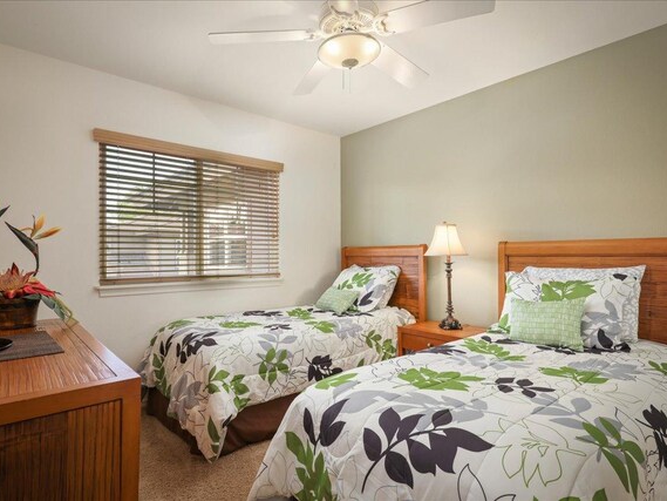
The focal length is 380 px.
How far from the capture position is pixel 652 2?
202 cm

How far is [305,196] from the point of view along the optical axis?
13.0 feet

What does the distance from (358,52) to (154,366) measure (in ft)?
7.72

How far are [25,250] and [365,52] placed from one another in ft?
7.90

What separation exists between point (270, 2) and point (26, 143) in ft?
5.94

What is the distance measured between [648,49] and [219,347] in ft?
10.1

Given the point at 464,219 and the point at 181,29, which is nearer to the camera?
the point at 181,29

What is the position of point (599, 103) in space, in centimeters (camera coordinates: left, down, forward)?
(-170, -94, 247)

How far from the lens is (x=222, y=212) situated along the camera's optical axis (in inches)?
133

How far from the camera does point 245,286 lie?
11.5 feet

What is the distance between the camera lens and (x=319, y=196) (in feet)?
13.4

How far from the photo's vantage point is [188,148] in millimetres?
3127

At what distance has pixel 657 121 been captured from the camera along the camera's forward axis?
225cm

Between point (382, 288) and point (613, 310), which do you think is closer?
point (613, 310)

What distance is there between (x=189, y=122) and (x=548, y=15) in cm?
259

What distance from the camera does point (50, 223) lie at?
8.33 ft

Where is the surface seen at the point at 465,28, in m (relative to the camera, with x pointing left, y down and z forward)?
(-0.76, -1.28, 2.22)

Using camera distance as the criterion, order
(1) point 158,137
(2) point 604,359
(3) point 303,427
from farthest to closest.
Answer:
1. (1) point 158,137
2. (2) point 604,359
3. (3) point 303,427

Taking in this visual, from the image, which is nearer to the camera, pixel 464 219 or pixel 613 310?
pixel 613 310

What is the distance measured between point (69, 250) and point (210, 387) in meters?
1.45

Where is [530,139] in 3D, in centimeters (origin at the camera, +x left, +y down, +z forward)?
(-142, -80, 279)

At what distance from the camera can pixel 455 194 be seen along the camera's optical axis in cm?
324

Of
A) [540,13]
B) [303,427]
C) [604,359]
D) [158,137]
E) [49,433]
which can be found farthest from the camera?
[158,137]
